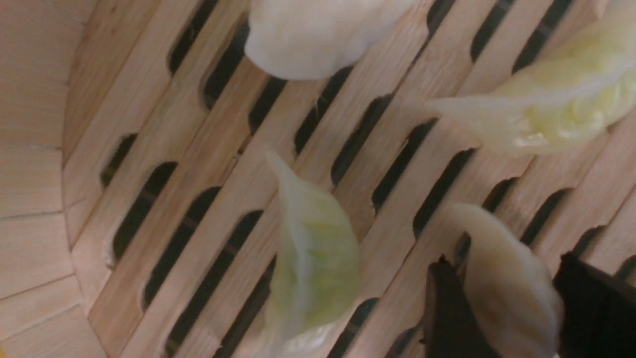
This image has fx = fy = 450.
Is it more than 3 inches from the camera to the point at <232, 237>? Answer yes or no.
yes

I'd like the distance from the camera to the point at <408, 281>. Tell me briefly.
From the lens, the point at <408, 281> is about 5.0 inches away.

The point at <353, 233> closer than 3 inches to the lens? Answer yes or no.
no

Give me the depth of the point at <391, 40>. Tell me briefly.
In this image, the depth of the point at <391, 40> is roughly 4.9 inches.

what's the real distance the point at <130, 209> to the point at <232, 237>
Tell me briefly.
distance from the point at <130, 209> to the point at <232, 237> is roughly 1.2 inches

